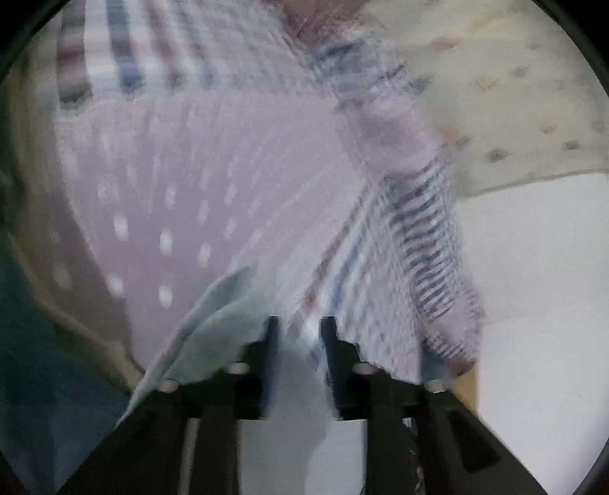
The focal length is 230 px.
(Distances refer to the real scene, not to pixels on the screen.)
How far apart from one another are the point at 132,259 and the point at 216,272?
7.4cm

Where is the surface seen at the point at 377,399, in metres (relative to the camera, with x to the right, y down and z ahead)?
(0.024, 0.044, 0.061)

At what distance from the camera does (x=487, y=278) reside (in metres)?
1.180

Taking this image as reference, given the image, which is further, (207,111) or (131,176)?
(207,111)

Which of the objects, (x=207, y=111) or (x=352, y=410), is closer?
(x=352, y=410)

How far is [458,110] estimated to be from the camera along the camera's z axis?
2.560 ft

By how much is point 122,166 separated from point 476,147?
1.377 m

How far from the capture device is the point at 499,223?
0.993 metres

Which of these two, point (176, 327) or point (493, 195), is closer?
point (176, 327)

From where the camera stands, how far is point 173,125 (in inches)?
6.45

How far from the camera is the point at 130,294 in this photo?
0.110 m

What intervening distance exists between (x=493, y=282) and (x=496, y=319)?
1.269 feet

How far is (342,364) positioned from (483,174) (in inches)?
53.94

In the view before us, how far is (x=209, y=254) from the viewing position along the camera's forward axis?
0.580 ft

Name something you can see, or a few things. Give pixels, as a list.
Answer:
- pale grey-blue garment (213, 324)

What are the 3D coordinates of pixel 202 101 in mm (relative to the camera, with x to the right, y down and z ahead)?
(-112, -181, 202)

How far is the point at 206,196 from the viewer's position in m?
0.190

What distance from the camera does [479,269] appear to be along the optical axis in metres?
1.173
